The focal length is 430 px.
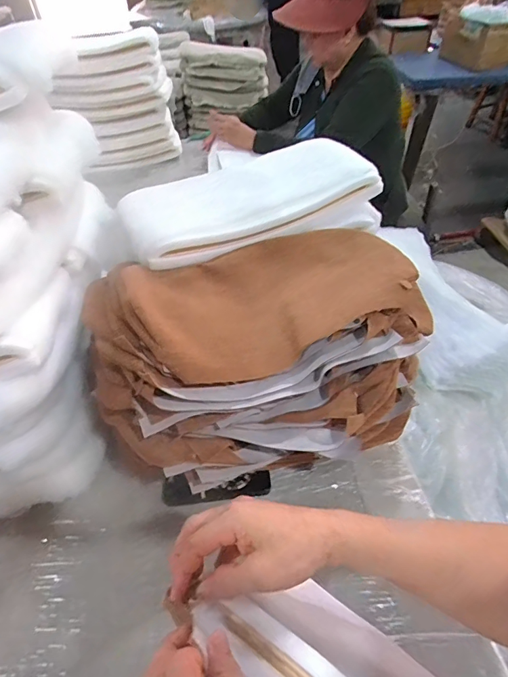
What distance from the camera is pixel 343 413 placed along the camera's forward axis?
1.854 ft

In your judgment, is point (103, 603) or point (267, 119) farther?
point (267, 119)

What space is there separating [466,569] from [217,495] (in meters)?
0.390

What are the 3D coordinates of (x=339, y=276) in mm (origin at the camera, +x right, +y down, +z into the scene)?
(130, -95, 660)

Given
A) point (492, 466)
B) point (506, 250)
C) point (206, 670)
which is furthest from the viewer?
point (506, 250)

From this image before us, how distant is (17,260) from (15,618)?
18.75 inches

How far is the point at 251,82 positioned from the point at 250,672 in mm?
2471

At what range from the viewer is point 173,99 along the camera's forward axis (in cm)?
223.2

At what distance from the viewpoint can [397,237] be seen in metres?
1.266

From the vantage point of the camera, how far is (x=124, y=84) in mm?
1262

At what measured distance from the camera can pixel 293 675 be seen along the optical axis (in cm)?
35.8

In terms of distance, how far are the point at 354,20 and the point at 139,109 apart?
26.20 inches

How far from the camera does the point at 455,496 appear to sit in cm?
98.2

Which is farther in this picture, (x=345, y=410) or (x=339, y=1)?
(x=339, y=1)

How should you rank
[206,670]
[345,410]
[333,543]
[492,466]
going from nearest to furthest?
[206,670] < [333,543] < [345,410] < [492,466]

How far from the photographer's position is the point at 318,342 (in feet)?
1.946

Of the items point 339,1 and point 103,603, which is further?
point 339,1

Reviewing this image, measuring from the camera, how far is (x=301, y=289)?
664mm

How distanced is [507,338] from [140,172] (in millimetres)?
1201

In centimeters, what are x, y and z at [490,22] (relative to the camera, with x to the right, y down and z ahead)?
(96.5, -128.8, 175.9)

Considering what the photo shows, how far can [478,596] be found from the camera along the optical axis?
13.77 inches

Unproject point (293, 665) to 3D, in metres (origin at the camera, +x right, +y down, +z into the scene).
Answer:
(0.033, 0.272, 0.358)

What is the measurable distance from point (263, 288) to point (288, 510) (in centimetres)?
37.3
